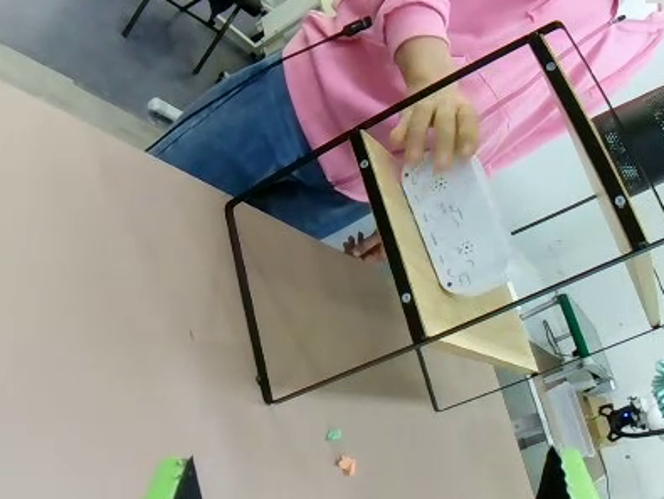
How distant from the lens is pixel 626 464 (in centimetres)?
328.6

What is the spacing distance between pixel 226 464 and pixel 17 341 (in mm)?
183

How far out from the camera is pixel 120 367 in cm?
38.9

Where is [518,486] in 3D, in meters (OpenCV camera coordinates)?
(0.353, 0.444, 1.046)

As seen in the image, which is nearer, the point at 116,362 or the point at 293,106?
the point at 116,362

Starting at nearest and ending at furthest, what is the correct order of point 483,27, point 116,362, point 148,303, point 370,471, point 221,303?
point 116,362, point 148,303, point 221,303, point 370,471, point 483,27

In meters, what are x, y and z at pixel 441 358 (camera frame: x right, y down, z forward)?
(0.184, 0.182, 0.995)

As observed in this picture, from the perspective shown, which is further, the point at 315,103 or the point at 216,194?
the point at 315,103

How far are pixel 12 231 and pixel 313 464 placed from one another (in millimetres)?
327

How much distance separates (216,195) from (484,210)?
26.8cm

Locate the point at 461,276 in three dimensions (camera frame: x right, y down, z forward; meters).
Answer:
(0.117, 0.023, 0.539)

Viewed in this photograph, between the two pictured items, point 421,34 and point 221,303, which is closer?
point 221,303

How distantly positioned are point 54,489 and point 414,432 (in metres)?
0.539

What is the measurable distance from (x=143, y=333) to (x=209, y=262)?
133 mm

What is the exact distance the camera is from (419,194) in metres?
0.567

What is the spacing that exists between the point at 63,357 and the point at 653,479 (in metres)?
3.778

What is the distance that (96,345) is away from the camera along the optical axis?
38.0cm

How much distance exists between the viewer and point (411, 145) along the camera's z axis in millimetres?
555

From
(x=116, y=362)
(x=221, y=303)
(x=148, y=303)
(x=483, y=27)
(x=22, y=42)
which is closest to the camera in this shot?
(x=116, y=362)

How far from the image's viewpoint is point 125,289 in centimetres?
43.2

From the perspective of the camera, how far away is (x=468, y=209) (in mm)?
550

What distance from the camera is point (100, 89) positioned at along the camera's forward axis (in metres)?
1.543

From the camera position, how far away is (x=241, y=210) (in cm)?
64.7
